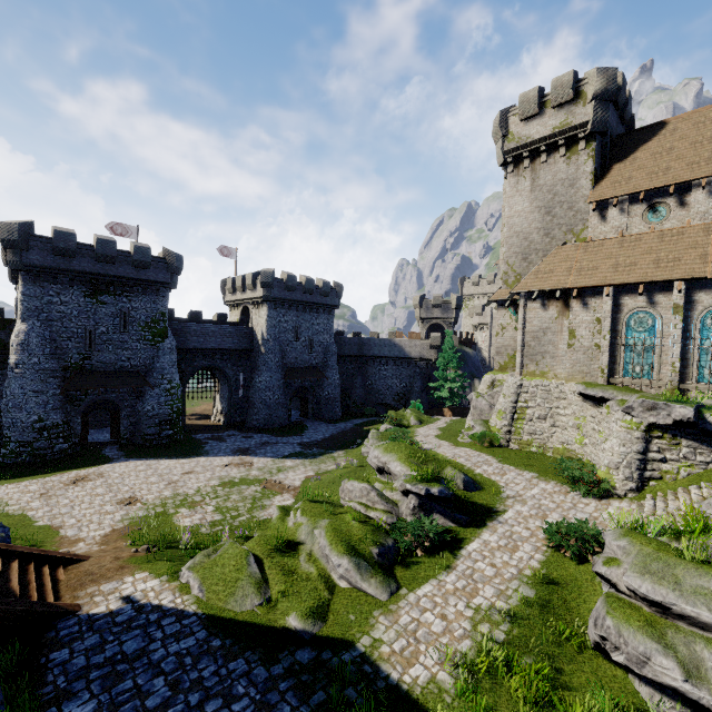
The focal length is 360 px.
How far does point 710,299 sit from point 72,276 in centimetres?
4053

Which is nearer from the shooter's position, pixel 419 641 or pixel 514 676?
pixel 514 676

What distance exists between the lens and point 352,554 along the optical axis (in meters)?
10.4

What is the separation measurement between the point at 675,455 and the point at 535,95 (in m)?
24.9

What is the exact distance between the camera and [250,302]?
4128 centimetres

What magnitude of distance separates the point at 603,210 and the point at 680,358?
10932 millimetres

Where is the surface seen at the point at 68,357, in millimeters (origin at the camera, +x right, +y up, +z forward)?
(-22354, -130, 27672)

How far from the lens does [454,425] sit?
32.2 meters

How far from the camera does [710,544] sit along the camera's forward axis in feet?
26.8

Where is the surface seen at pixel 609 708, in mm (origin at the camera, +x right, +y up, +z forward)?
(5093, -7086, 7164)

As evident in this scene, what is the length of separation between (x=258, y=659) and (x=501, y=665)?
5279 millimetres

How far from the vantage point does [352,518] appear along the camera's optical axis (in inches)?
504

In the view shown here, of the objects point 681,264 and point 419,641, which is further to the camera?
point 681,264

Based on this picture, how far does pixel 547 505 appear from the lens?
1457 centimetres

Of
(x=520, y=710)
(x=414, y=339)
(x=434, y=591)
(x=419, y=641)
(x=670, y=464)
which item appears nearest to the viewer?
(x=520, y=710)

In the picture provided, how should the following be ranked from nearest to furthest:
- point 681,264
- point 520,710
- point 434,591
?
point 520,710, point 434,591, point 681,264

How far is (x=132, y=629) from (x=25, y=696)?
198cm

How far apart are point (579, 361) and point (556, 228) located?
10.0m

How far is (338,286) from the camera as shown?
1791 inches

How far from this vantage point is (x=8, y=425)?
25.3 m

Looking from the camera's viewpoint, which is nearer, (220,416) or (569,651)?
(569,651)

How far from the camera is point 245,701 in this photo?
698cm

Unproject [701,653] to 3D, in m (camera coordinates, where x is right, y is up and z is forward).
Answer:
(6.52, -5.62, 6.72)
